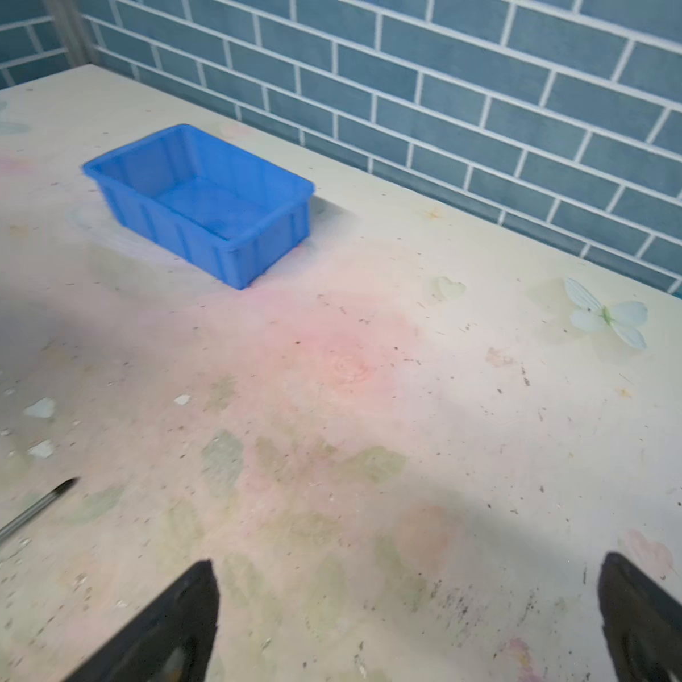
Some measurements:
The physical width of the blue bin comes out to 14.3 cm.
The z-distance from the camera to the blue bin is 47.1 cm.
